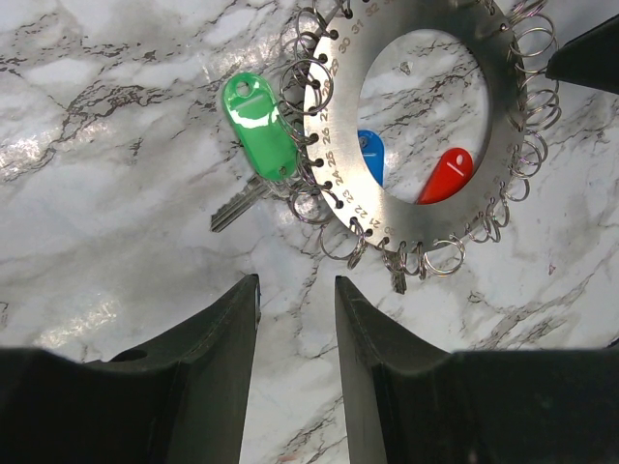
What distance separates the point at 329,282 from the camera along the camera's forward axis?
0.21 metres

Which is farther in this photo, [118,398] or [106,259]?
[106,259]

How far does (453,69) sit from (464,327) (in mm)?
161

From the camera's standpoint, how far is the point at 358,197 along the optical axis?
0.19 m

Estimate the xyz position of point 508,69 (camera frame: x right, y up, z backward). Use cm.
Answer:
(10.8, 9.2, -20.7)

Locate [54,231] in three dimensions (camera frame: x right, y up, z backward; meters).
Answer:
(-0.105, 0.002, -0.153)

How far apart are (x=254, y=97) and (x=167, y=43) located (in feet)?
0.13

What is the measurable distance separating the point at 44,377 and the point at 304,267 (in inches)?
6.48

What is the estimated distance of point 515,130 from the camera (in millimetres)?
218

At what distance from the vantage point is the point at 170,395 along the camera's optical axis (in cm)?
5.6

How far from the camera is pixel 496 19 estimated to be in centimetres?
19.6

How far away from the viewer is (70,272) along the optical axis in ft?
0.52

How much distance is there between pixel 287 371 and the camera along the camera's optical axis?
212mm

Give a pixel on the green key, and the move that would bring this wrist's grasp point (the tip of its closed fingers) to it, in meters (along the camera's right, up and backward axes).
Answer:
(259,128), offset (-0.017, 0.067, -0.018)

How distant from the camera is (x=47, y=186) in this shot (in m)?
0.15

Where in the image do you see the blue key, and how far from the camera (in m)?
(370, 155), 0.187 m

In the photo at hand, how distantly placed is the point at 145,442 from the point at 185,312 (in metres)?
0.13

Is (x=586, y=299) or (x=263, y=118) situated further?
(x=586, y=299)

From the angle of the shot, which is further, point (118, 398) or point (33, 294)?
point (33, 294)

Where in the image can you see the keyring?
(415, 220)
